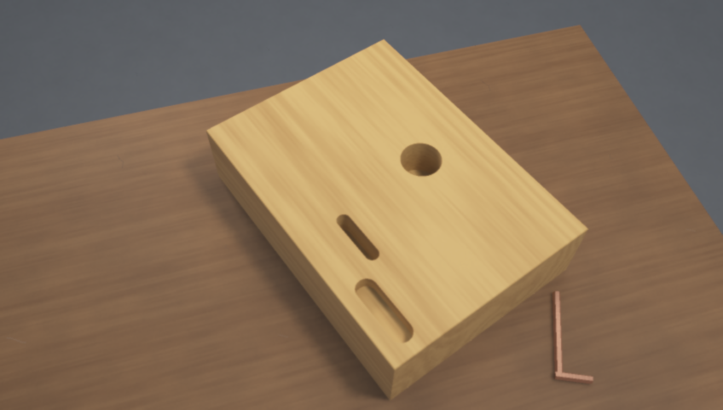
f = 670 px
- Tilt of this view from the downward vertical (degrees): 34 deg
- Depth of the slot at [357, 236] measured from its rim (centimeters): 1.8 cm
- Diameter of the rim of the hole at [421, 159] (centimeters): 2.8 cm
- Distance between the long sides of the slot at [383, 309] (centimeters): 1.4 cm
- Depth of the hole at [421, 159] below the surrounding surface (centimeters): 3.0 cm
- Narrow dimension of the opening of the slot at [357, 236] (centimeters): 0.9 cm
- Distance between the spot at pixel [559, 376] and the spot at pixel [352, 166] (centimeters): 18.4 cm
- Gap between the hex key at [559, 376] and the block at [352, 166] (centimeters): 0.7 cm
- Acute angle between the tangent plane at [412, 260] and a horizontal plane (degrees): 0 deg
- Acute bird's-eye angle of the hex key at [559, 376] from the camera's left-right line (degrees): 82 deg
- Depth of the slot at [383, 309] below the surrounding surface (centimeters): 1.0 cm
